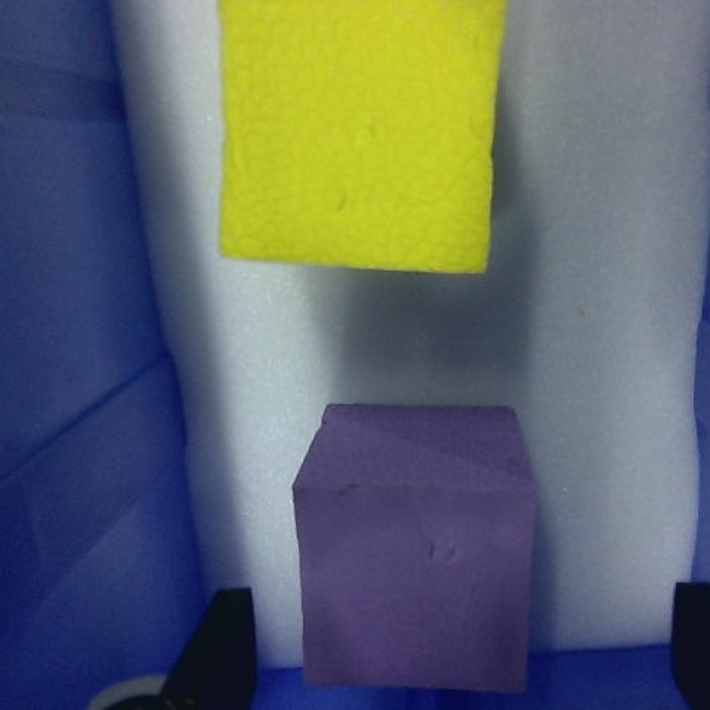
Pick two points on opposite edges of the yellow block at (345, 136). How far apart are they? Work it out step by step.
Physical size ≈ 5.8 cm
Opposite edges: (224, 136), (493, 136)
Size in the image = 493 - 224 = 269 px
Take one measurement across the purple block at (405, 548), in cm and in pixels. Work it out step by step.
Physical size ≈ 5.8 cm
Opposite edges: (300, 547), (533, 550)
Size in the image = √((533 - 300)² + (550 - 547)²) = 233 px
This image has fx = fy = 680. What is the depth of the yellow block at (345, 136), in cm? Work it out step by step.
Depth = focal length · physical size / size in the image = 680 · 5.8 / 269 = 14.7 cm
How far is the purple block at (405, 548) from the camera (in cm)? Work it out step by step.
Depth = focal length · physical size / size in the image = 680 · 5.8 / 233 = 16.9 cm
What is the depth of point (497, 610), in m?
0.174
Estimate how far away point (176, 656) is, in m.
0.226
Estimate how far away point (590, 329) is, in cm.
21.9
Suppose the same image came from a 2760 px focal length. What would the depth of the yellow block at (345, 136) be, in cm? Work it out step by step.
Depth = focal length · physical size / size in the image = 2760 · 5.8 / 269 = 59.5 cm
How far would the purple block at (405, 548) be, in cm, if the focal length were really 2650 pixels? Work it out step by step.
Depth = focal length · physical size / size in the image = 2650 · 5.8 / 233 = 66.0 cm
